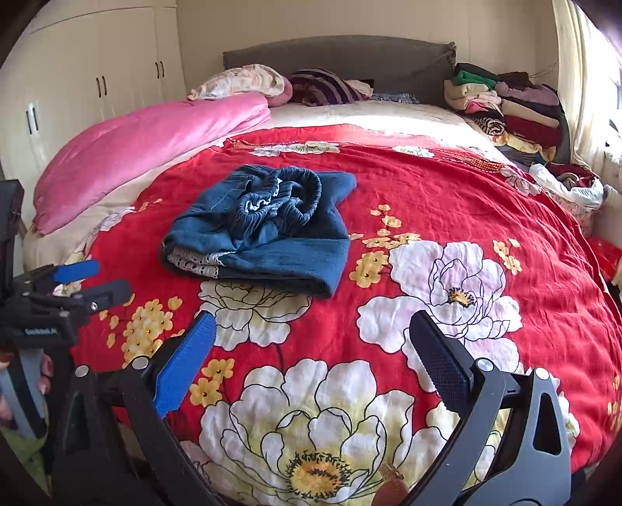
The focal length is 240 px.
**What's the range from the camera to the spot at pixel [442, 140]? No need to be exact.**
55 centimeters

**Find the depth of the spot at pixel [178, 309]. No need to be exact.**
20 centimeters

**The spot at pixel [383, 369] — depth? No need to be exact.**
15 centimeters

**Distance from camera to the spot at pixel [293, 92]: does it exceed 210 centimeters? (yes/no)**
no

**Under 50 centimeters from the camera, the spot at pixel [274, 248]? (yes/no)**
yes

